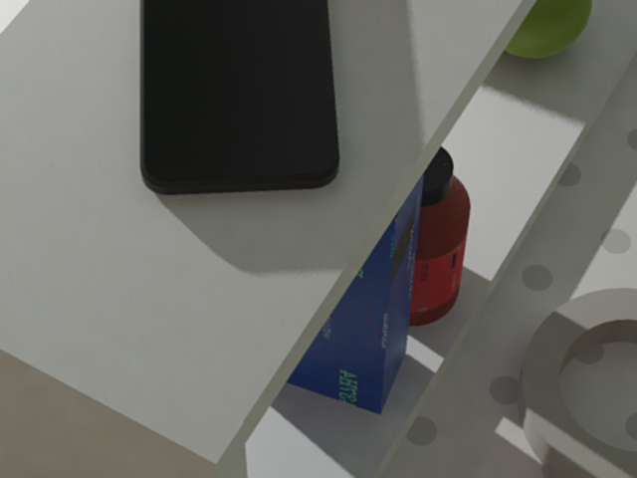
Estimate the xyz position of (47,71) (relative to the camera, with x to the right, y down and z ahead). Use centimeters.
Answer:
(-10.6, -6.5, 65.7)

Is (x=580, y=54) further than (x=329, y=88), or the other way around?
(x=580, y=54)

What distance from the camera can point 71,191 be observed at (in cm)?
62.6

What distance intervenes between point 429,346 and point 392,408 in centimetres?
4.2

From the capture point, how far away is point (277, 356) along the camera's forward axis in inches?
23.19

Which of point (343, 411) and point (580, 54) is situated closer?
point (343, 411)

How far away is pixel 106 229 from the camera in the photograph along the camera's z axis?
0.617 metres

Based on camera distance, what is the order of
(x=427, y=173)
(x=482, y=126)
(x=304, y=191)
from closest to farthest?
(x=304, y=191)
(x=427, y=173)
(x=482, y=126)

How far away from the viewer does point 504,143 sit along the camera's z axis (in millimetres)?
945

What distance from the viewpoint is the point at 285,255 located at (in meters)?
0.612

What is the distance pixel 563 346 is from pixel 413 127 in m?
0.261

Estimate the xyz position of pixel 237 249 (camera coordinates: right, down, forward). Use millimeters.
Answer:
(-29, 4, 613)

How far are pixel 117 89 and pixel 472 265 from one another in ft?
1.000

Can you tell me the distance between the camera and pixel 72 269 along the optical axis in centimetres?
60.8

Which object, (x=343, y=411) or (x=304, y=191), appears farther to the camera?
(x=343, y=411)

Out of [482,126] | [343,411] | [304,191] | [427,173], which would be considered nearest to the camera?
[304,191]

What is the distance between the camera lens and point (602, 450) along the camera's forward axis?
83.6cm

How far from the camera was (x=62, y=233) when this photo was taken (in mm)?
616

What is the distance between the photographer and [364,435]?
2.778 feet

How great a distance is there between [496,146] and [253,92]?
32.7cm

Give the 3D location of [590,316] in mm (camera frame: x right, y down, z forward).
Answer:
(142, 40, 878)

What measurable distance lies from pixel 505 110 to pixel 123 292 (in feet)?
1.335

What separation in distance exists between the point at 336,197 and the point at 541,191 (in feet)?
1.063
